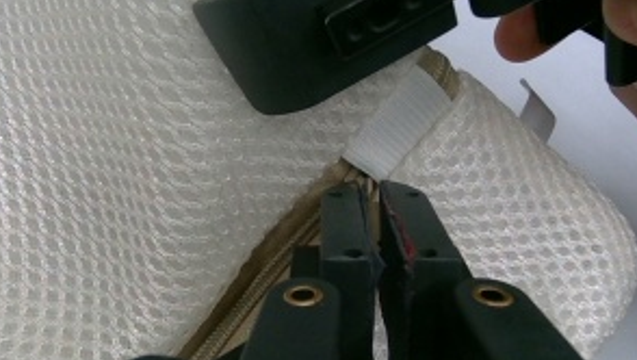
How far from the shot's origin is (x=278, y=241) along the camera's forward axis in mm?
139

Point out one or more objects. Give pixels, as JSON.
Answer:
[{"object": "tan zipper", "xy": [265, 283]}]

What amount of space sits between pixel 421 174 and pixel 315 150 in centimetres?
3.2

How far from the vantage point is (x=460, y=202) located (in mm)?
136

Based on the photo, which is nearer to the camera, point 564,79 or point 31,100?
point 31,100

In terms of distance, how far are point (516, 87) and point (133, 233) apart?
18.0 centimetres

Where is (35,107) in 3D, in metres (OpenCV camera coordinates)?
(-0.084, -0.021, 0.140)

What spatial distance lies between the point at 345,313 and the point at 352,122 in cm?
7.4

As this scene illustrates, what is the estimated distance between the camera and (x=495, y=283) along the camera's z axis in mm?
71

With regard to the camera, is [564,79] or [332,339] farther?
[564,79]

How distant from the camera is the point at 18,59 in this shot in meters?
0.141

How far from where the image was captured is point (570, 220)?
0.145 metres

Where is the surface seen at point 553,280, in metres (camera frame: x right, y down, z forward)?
(0.071, 0.031, 0.140)

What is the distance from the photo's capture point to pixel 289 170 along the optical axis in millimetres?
140

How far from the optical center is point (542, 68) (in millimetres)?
239

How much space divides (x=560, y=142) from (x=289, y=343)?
0.191 m

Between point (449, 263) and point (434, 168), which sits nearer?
point (449, 263)

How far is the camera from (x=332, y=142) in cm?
14.0
